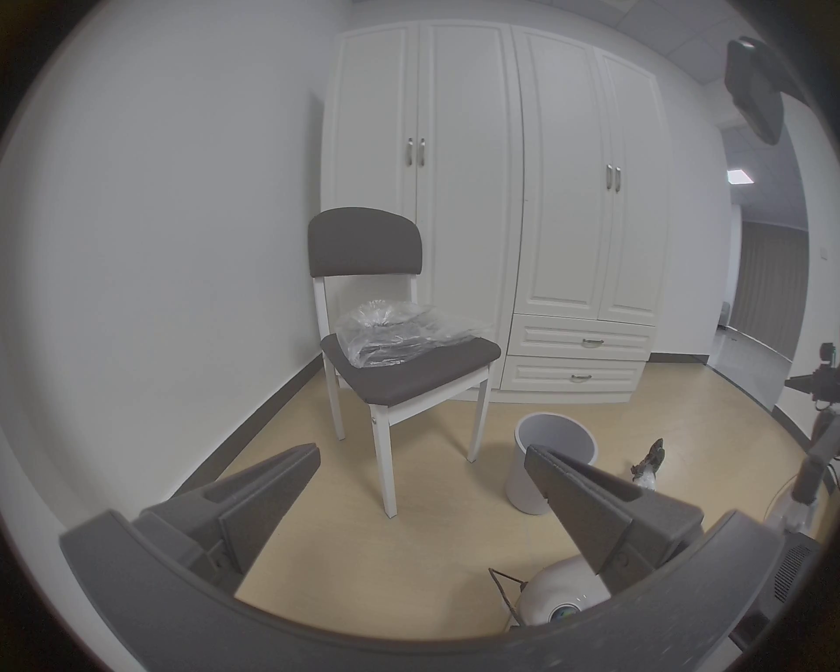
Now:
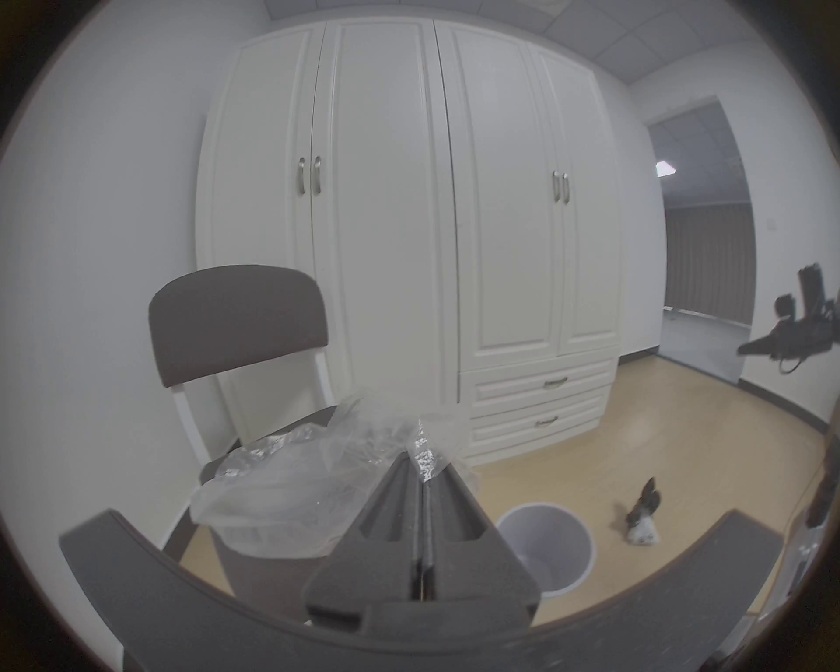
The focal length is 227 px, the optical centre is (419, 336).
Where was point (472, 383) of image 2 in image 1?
[522, 325]
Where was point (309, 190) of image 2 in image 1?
[415, 163]
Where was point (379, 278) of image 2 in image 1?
[462, 232]
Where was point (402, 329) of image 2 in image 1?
[474, 272]
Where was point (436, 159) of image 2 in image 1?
[512, 147]
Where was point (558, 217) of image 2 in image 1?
[608, 203]
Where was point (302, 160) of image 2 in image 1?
[410, 140]
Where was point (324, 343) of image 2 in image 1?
[418, 272]
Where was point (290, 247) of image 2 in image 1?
[399, 203]
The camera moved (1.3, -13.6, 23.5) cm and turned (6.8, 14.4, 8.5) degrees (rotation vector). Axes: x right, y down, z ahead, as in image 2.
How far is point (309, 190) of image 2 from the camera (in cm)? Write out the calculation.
In image 1: (415, 163)
Lens distortion: too large to triangulate
Estimated depth ≈ 51.4 cm
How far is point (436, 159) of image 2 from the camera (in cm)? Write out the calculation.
In image 1: (512, 147)
Lens distortion: too large to triangulate
Estimated depth ≈ 54.5 cm
